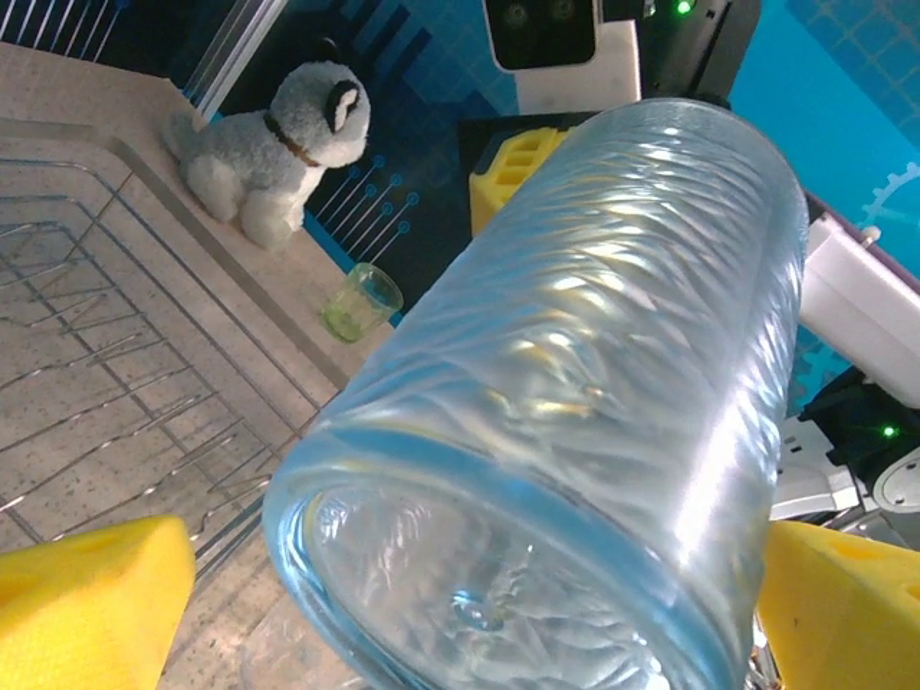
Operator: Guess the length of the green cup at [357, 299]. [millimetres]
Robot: 96 mm
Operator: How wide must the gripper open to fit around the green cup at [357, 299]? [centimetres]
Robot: 6.2 cm
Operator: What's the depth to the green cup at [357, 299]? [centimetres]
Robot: 65.7 cm
